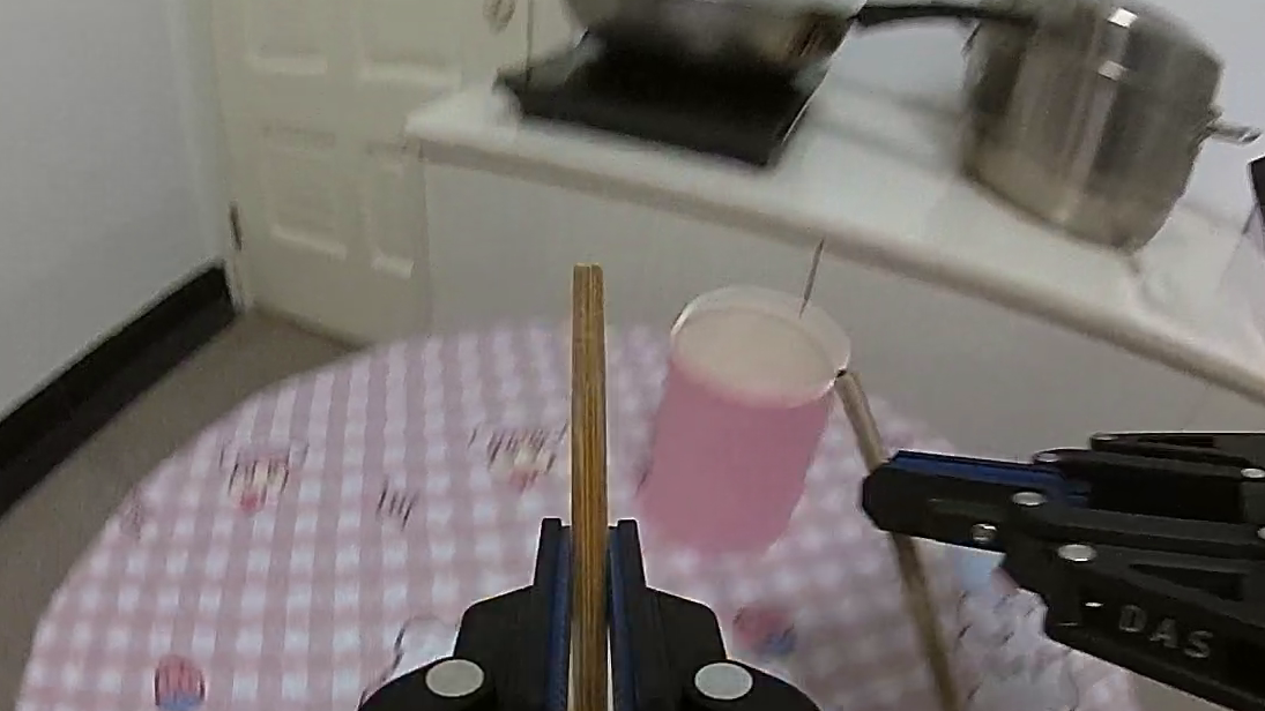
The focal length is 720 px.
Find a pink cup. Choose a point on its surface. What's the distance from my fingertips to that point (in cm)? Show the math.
Where the fingertips would meet: pixel (590, 551), depth ≈ 13.1 cm
Pink cup: pixel (736, 439), depth ≈ 30.1 cm
Forward = object depth − fingertip depth = 30.1 − 13.1 = 17.0 cm
Right of the fingertips ≈ 6.2 cm
Down from the fingertips ≈ -0.3 cm
Distance = √(forward² + right² + down²) = √(17.0² + 6.2² + (-0.3)²) = 18.1 cm
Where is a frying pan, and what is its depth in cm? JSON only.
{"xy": [701, 12], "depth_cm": 57.9}
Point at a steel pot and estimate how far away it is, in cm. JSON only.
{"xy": [1088, 115], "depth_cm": 50.7}
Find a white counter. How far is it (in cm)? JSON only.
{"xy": [875, 196], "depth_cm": 57.9}
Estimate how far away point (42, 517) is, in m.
1.131
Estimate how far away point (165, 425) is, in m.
1.371
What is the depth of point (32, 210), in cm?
112.9
